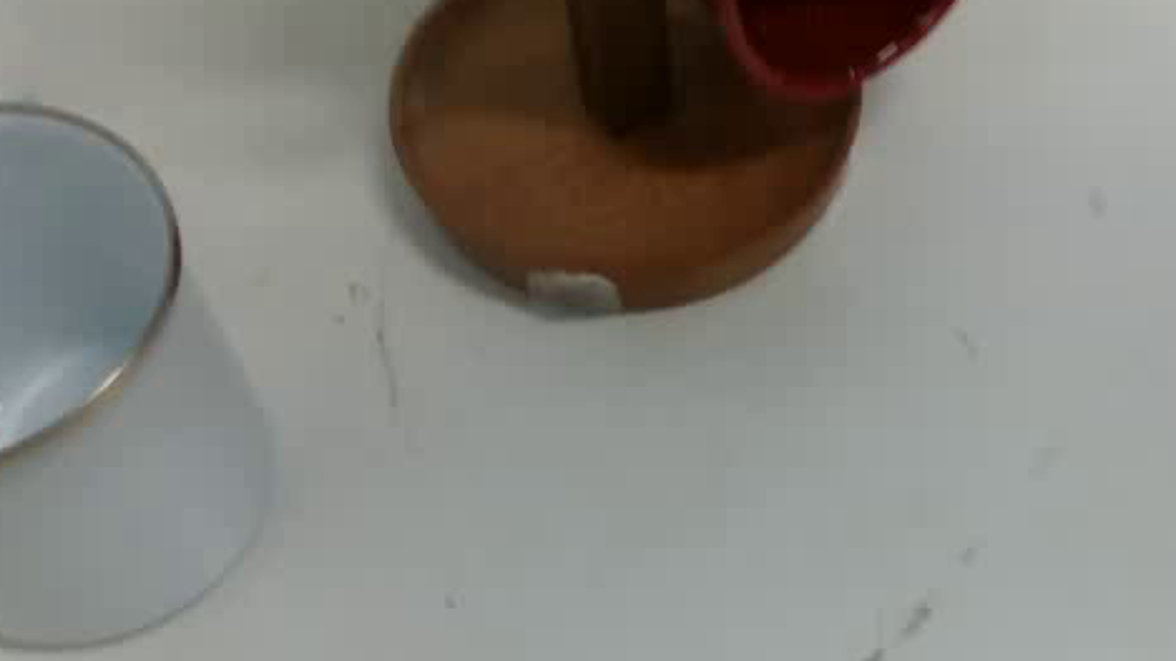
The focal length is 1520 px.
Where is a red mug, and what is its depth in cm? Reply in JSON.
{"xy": [812, 18], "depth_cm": 45.8}
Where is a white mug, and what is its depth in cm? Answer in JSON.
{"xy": [116, 436], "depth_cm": 36.4}
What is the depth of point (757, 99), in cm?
48.5
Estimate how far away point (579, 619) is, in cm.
42.6
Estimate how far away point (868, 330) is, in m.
0.472
